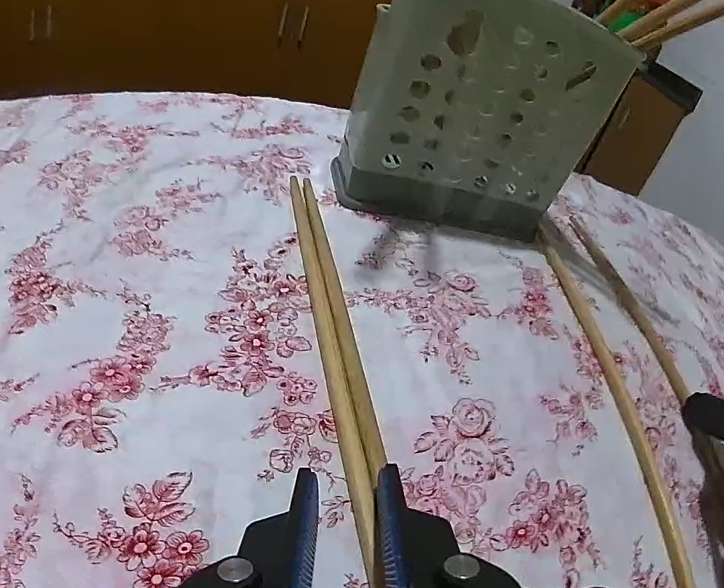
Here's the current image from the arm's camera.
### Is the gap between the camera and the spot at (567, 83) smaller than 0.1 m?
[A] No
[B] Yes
A

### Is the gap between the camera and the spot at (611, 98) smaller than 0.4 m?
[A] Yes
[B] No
A

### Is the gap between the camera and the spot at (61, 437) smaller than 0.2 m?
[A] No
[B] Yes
B

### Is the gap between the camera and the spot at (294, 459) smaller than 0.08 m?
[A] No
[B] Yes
A

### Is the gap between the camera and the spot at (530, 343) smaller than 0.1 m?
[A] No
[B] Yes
A

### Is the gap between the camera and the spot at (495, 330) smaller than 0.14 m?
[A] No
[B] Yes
A

